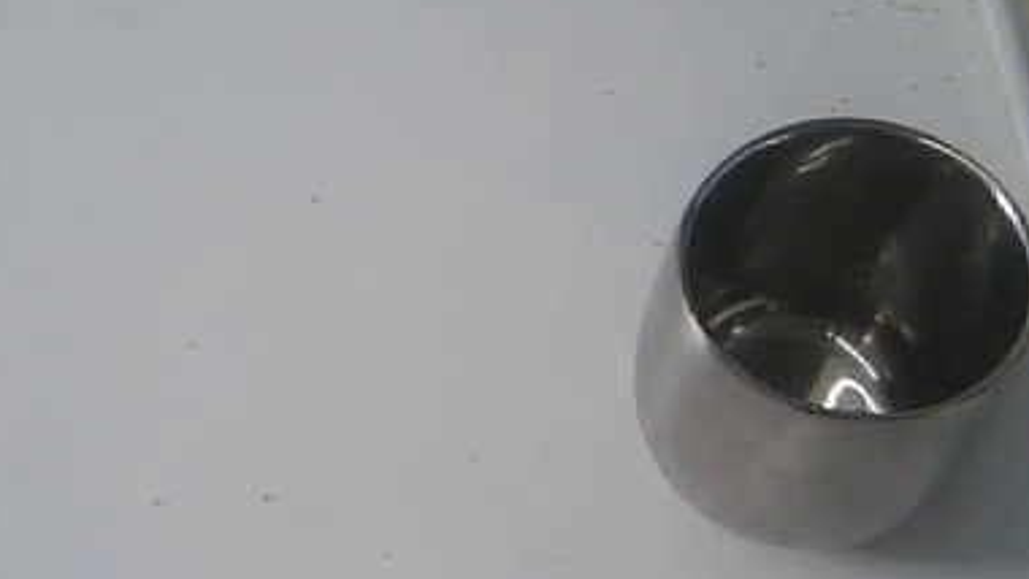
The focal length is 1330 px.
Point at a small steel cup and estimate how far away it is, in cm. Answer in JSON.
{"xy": [846, 304], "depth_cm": 30.6}
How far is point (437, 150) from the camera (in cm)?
36.0
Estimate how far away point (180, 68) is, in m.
0.374
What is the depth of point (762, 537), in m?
0.289
